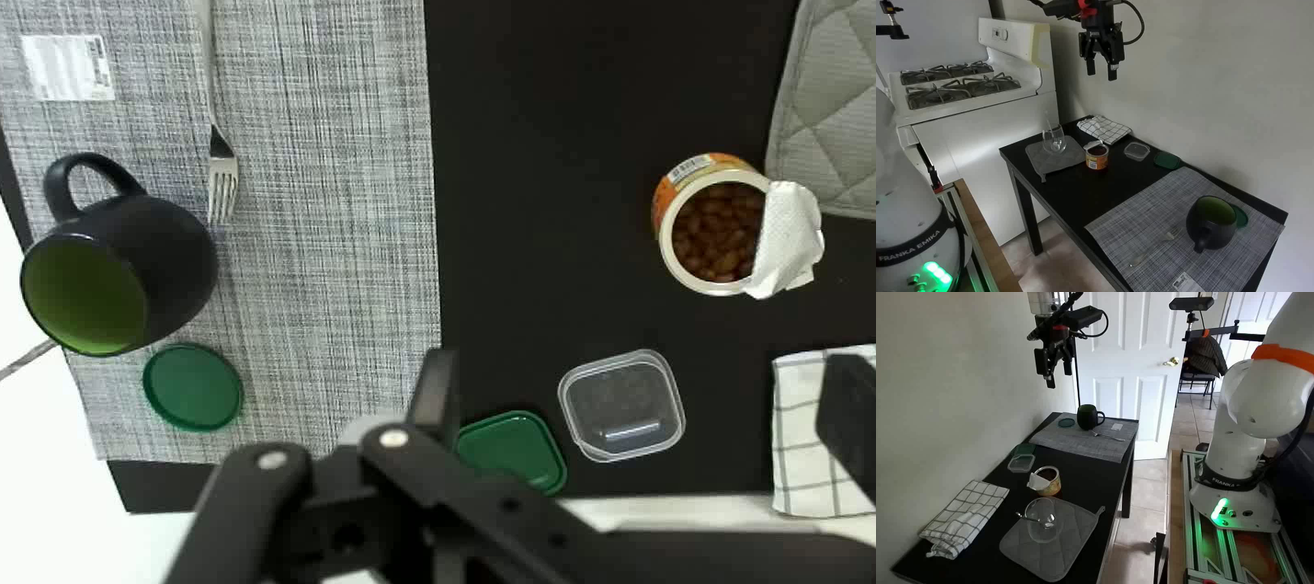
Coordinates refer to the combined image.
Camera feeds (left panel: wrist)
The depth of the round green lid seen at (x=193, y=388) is 593 millimetres.
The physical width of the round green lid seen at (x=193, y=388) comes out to 87 millimetres.
